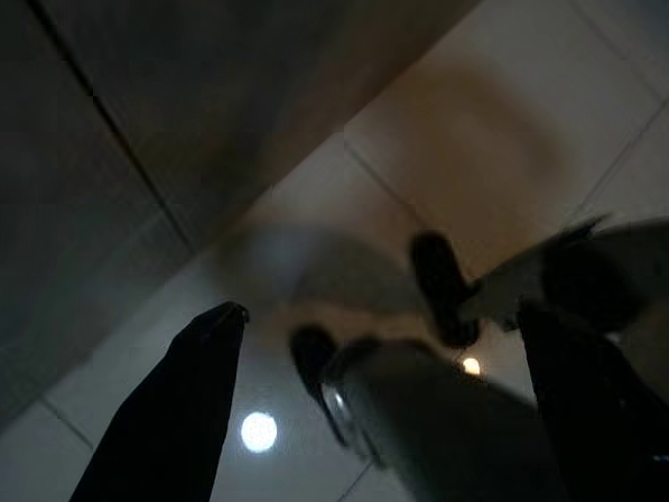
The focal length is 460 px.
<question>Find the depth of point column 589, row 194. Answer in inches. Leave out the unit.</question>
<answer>32.0</answer>
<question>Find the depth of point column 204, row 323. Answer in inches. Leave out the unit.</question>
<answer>3.8</answer>
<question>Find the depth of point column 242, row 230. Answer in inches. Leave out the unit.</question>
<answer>26.3</answer>
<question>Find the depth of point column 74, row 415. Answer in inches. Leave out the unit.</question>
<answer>23.6</answer>
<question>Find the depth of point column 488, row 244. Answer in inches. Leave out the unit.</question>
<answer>29.8</answer>
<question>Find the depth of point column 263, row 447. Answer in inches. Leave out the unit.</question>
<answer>25.1</answer>
